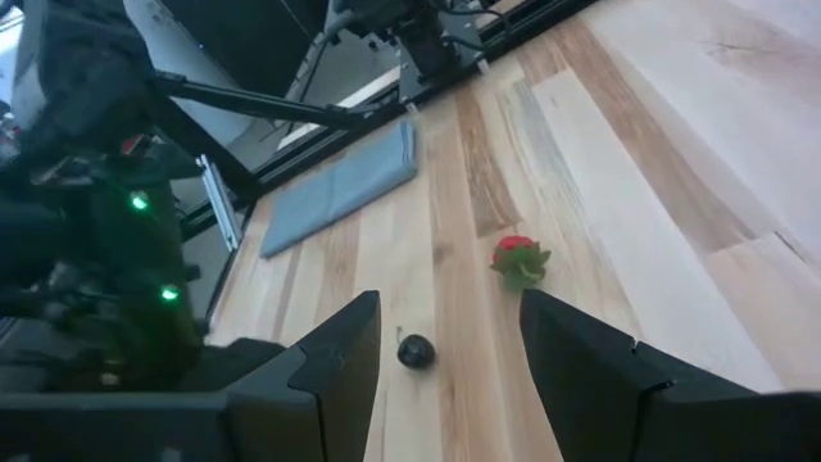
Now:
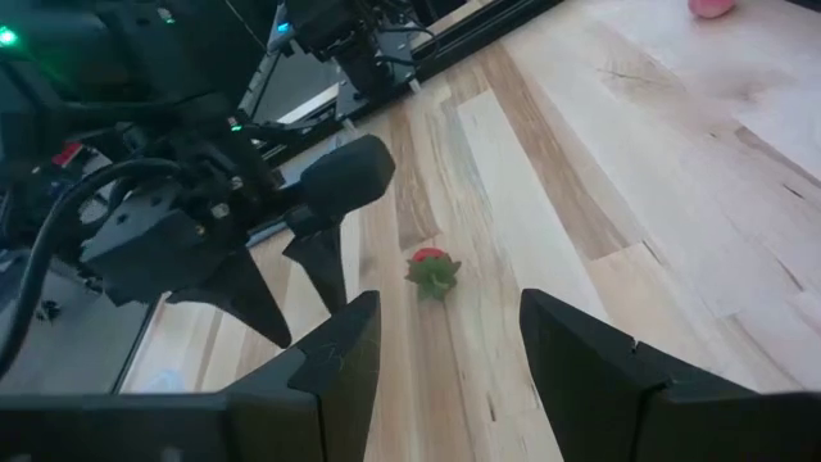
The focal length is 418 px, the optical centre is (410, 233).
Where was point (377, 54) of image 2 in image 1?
[443, 34]
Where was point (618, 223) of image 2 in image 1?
[741, 212]
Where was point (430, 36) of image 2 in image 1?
[496, 16]
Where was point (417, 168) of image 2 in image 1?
[491, 152]
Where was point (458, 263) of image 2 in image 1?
[547, 253]
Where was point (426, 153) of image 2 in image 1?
[500, 136]
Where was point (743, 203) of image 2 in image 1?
out of view
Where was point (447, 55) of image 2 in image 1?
[518, 34]
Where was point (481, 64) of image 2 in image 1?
[557, 42]
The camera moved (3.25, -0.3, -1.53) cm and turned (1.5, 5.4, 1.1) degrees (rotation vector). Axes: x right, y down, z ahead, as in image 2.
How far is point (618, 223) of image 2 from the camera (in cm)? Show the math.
In image 1: (741, 212)
Lens distortion: small
Without the rotation = (741, 212) rotated by (-1.5, -5.4, -1.1) degrees = (681, 218)
Parallax in x = 681 - 618 = 63 px
Pixels from centre = 681 - 410 = 271 px
Depth = (focal length * move right - pixels from centre * move ahead) / parallax = (418 * 3.25 - 271 * (-1.53)) / 63 = (1358.5 - (-414.63)) / 63 = 1773.13 / 63 = 28.1 cm
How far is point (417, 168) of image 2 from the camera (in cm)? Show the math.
In image 1: (491, 152)
Lens distortion: small
Without the rotation = (491, 152) rotated by (-1.5, -5.4, -1.1) degrees = (449, 163)
Parallax in x = 449 - 417 = 32 px
Pixels from centre = 449 - 410 = 39 px
Depth = (focal length * move right - pixels from centre * move ahead) / parallax = (418 * 3.25 - 39 * (-1.53)) / 32 = (1358.5 - (-59.67)) / 32 = 1418.17 / 32 = 44.3 cm
